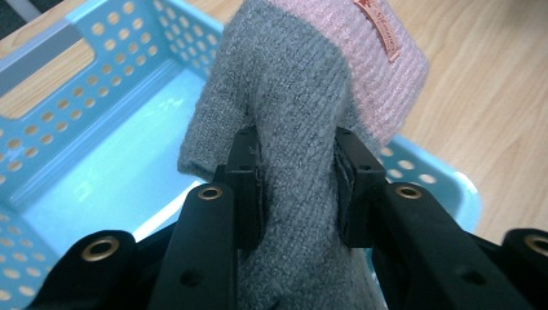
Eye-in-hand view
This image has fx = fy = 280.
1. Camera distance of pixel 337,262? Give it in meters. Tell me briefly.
Along the camera's viewing axis, pixel 337,262 is 0.087 meters out.
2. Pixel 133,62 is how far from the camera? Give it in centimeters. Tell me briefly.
Pixel 133,62 is at a depth of 26.7 centimeters.
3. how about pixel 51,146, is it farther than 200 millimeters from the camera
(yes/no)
Yes
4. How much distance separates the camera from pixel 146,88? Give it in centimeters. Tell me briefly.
Measured from the camera, pixel 146,88 is 28.1 centimeters away.
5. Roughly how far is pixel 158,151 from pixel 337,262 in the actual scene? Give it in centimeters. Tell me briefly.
The 3D distance between pixel 158,151 and pixel 337,262 comes to 21.5 centimeters.
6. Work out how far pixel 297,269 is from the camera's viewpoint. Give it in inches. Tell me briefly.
The estimated depth of pixel 297,269 from the camera is 3.3 inches.
